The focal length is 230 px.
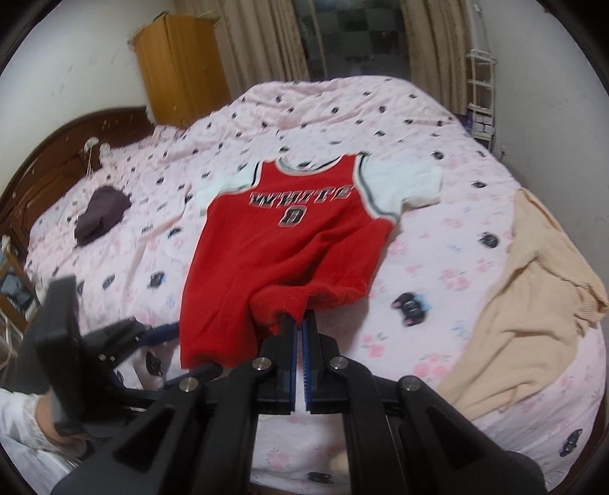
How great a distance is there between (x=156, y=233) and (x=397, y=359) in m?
0.424

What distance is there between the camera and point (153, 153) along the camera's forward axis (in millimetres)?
944

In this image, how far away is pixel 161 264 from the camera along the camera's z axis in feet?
0.982

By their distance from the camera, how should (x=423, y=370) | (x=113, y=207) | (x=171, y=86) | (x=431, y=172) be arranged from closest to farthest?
(x=423, y=370) → (x=431, y=172) → (x=113, y=207) → (x=171, y=86)

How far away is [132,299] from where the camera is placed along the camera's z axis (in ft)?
0.825

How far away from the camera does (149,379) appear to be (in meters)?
0.213

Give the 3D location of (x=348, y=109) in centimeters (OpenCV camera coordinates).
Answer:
(17.7, -52.6, 70.2)

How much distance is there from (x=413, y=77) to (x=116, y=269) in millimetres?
2253

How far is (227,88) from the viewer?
1.876 metres

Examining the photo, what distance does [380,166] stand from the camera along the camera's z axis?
0.387m

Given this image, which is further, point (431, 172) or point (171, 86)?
point (171, 86)

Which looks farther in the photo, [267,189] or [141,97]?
[141,97]

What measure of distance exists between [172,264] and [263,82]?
2.180m

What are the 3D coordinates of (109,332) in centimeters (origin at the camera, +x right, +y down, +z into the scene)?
(-19.0, 7.6, 16.9)

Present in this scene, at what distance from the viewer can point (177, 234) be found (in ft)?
1.171

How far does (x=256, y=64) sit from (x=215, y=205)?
2.173 meters

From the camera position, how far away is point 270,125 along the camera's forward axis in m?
0.830

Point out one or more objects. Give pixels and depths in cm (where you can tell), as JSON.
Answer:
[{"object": "red jersey", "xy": [289, 244], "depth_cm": 25.6}, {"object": "beige garment", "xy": [525, 305]}, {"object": "bed", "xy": [438, 126], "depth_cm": 56.7}, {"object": "dark garment", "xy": [101, 213], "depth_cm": 45.8}]
